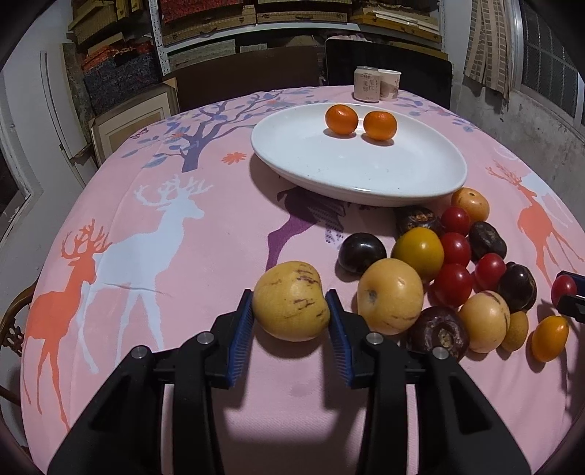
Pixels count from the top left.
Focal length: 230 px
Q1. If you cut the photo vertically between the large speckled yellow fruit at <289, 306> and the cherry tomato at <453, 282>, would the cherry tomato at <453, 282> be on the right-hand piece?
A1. yes

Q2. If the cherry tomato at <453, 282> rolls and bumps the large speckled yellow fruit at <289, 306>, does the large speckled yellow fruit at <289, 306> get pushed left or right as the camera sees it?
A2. left

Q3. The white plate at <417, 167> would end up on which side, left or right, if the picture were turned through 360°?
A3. right

